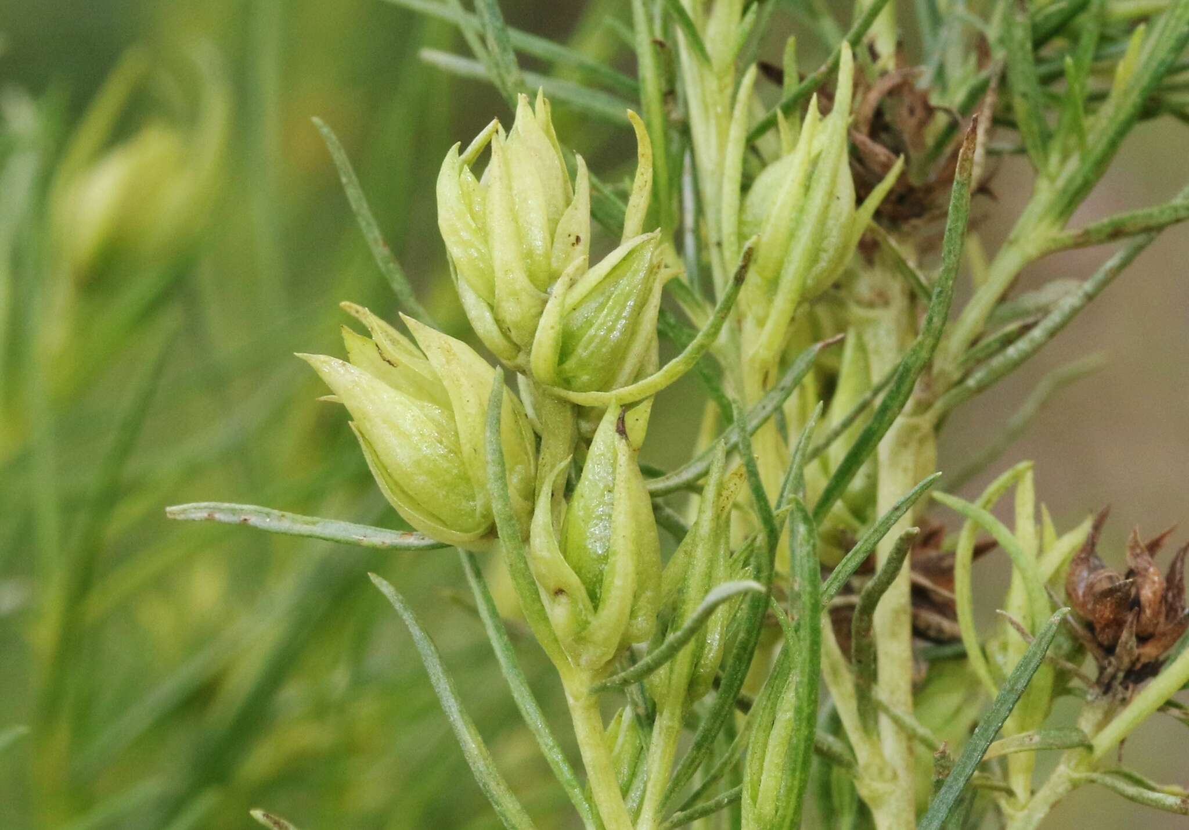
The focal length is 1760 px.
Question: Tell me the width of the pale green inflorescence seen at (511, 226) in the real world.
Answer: 0.7 cm.

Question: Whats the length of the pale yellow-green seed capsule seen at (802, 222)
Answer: 1.7 cm.

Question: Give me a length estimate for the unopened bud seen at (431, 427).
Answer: 1.2 cm.

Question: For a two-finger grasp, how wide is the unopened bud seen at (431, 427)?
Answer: 0.7 cm.

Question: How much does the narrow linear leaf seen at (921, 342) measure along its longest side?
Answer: 2.0 cm.

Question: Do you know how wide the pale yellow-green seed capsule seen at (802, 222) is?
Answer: 0.6 cm.

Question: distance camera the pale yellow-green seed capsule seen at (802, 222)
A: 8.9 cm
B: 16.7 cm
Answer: A

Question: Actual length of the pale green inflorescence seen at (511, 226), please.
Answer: 1.2 cm.

